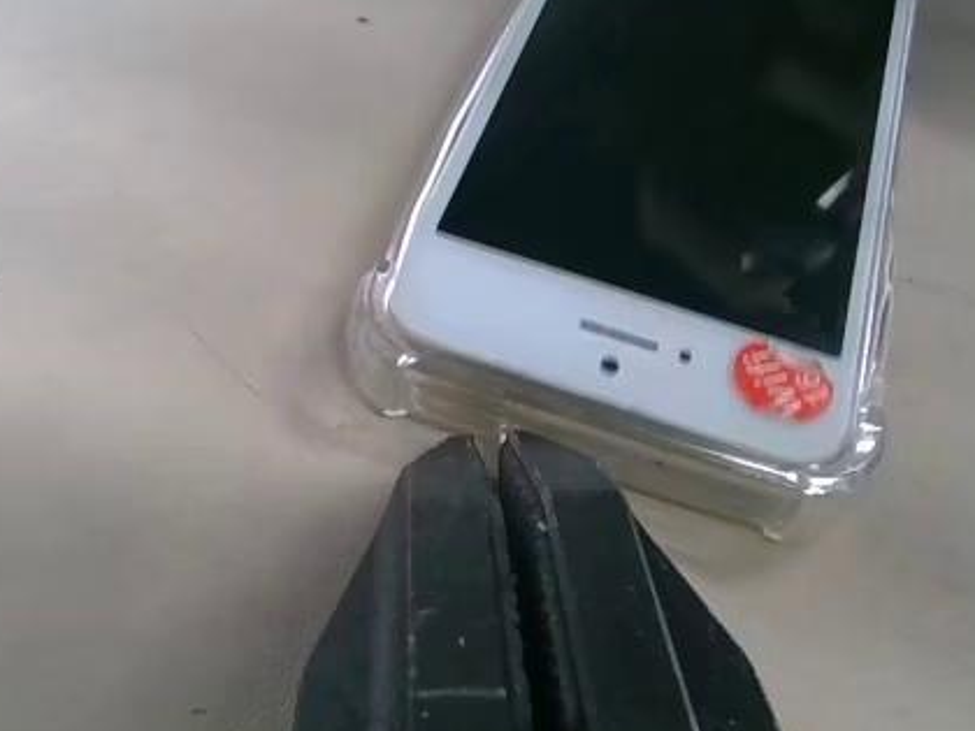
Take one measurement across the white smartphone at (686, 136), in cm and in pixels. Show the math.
Actual size ≈ 5.6 cm
Edge pixels: (476, 82), (887, 188)
Apparent size = sqrt((887 - 476)^2 + (188 - 82)^2) = 424 px
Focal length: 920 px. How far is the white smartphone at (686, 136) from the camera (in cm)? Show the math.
Distance = focal length * actual size / apparent size = 920 * 5.6 / 424 = 12.2 cm
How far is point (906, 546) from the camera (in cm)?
10.6
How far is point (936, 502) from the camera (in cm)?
10.9
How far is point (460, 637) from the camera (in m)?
0.063
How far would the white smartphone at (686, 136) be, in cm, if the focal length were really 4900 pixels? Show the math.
Distance = focal length * actual size / apparent size = 4900 * 5.6 / 424 = 64.7 cm
